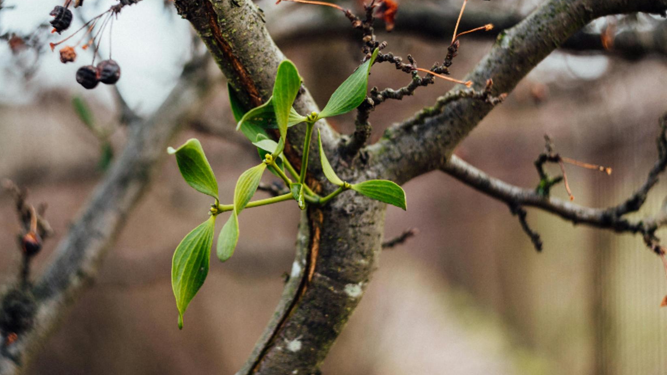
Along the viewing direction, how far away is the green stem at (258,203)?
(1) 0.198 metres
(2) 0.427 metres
(1) 0.198 metres
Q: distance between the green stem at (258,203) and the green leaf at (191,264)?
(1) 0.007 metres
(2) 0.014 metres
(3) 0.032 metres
(3) 0.032 metres
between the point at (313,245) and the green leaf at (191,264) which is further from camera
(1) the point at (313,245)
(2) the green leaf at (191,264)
(1) the point at (313,245)
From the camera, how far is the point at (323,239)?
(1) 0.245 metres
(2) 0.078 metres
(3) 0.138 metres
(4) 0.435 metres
(1) 0.245 metres
